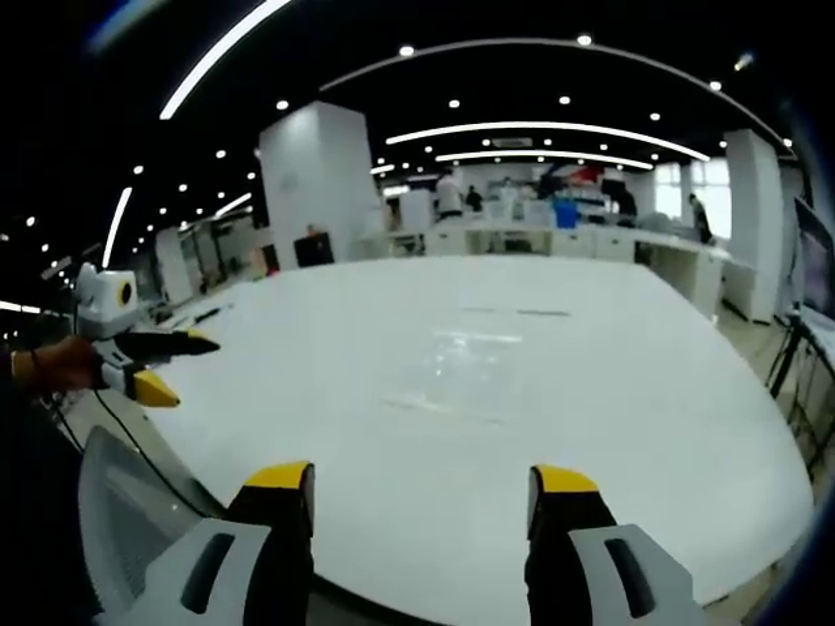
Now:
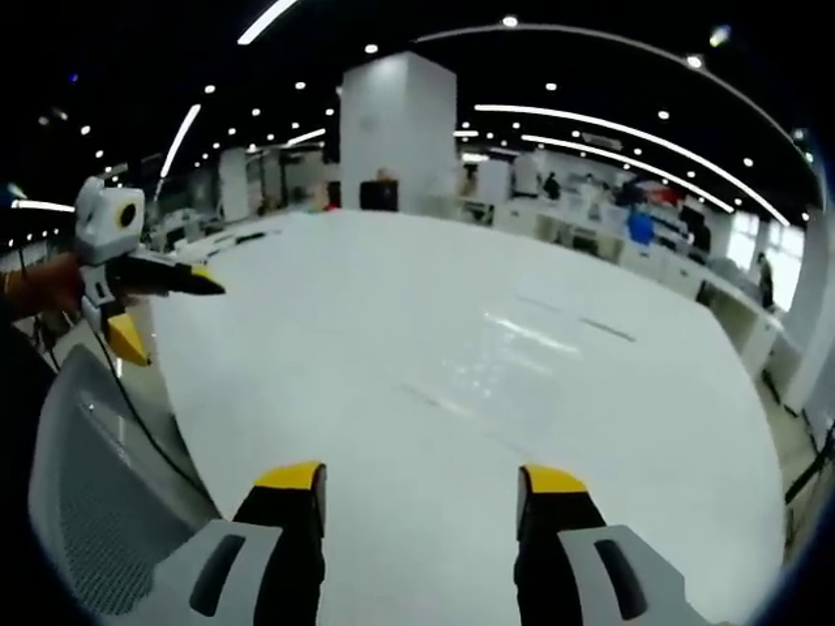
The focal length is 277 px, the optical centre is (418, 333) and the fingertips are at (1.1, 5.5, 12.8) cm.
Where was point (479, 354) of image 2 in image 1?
[442, 363]
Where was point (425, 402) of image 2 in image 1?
[408, 410]
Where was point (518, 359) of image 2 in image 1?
[478, 358]
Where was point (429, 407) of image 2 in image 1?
[412, 413]
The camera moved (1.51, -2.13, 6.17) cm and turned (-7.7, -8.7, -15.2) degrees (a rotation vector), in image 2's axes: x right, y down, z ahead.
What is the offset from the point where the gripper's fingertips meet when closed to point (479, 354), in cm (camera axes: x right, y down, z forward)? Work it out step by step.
In image 1: (442, 363)
Lens distortion: small
Corrected for the turn = (442, 363) rotated by (7.7, 8.7, 15.2) degrees = (481, 337)
Shift in y = 337 - 354 = -17 px
Pixels from centre = 337 - 333 = 4 px
Depth = (focal length × move down - pixels from centre × move ahead) / shift = (277 × (-2.13) - 4 × 6.17) / (-17) = (-590.01 - 24.68) / (-17) = -614.69 / (-17) = 36.2 cm
Right of the camera = (x - centre x) × depth / focal length = (479 - 418) × 36.2 / 277 = 8.0 cm
Down from the camera = (y - centre y) × depth / focal length = (354 - 333) × 36.2 / 277 = 2.7 cm
Offset = (right, down, depth) - fingertips = (8.0, 2.7, 36.2) - (1.1, 5.5, 12.8) = (6.9, -2.8, 23.4) cm
Between the fingers? no
